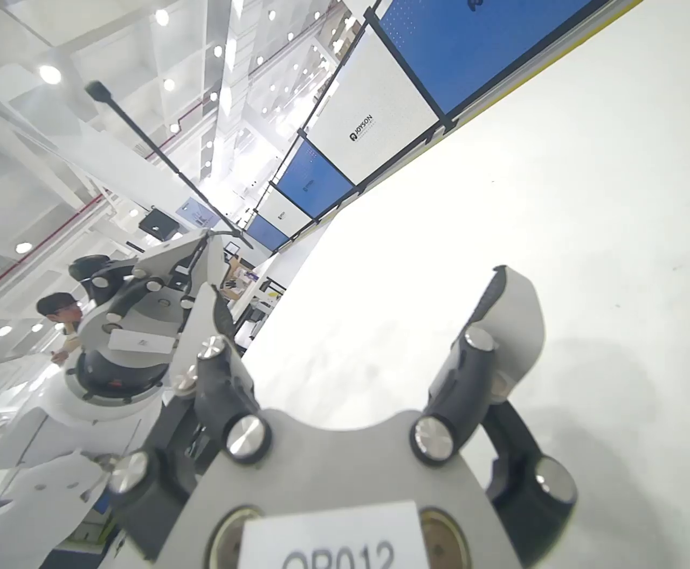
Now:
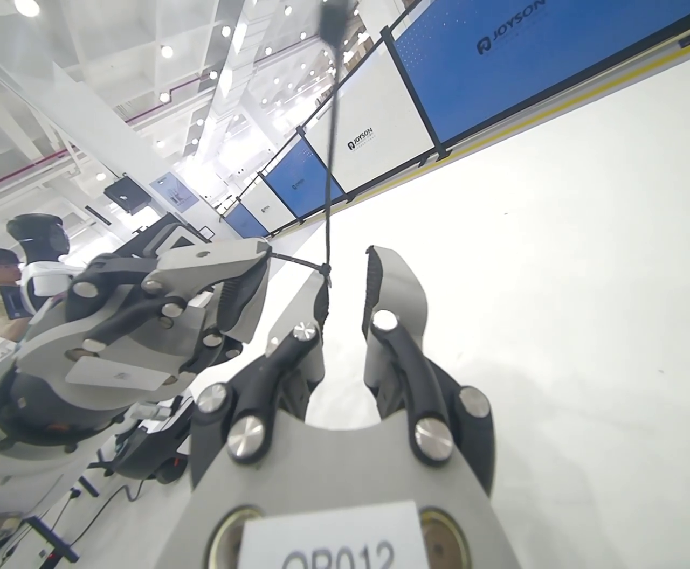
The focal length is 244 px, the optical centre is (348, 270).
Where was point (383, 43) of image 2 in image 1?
[368, 25]
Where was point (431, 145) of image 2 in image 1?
[435, 119]
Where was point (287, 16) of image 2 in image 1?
[271, 21]
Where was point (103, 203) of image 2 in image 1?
[140, 236]
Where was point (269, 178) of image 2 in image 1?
[280, 184]
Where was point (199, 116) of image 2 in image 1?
[208, 139]
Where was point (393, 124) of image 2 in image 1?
[392, 105]
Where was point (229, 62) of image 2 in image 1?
[226, 80]
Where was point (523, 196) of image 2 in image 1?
[508, 160]
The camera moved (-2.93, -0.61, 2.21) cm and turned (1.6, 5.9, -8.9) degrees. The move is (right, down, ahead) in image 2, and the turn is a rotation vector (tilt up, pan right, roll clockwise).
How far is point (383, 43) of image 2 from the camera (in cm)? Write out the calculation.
In image 1: (368, 25)
Lens distortion: small
Without the rotation = (368, 25) rotated by (-1.6, -5.9, 8.9) degrees = (378, 45)
Shift in x = 378 - 383 = -5 px, too small to triangulate
Depth: about 194.1 cm
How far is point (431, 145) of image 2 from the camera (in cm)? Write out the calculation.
In image 1: (435, 119)
Lens distortion: small
Without the rotation = (435, 119) rotated by (-1.6, -5.9, 8.9) degrees = (427, 146)
Shift in x = 427 - 431 = -4 px, too small to triangulate
Depth: about 237.7 cm
